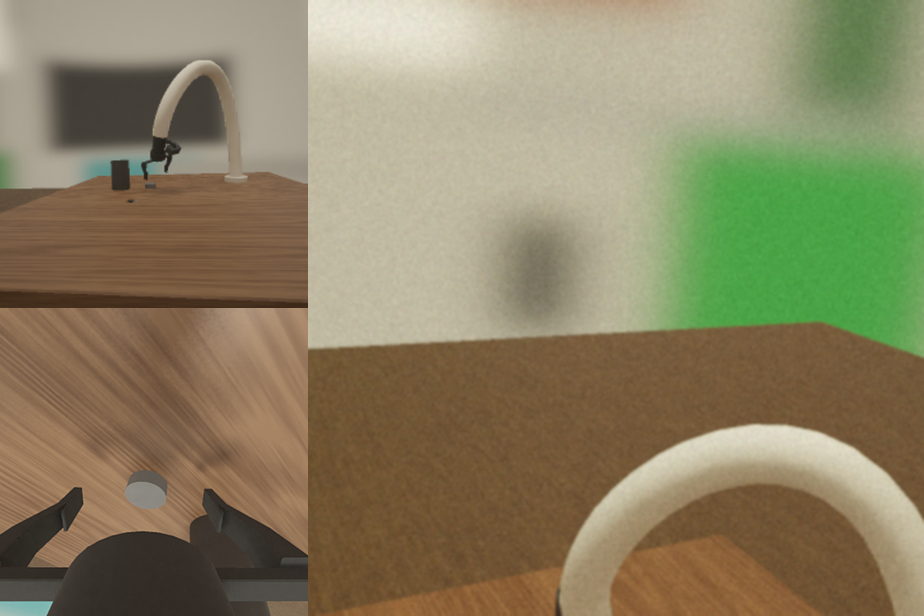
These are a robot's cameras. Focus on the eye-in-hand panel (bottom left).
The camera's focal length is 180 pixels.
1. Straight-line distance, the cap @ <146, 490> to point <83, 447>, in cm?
7.5 centimetres
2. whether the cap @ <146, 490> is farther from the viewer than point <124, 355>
yes
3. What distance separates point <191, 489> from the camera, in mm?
196 millimetres
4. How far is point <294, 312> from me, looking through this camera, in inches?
3.9 inches
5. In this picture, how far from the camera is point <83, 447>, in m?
0.179 metres
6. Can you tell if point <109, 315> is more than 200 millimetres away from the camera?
no
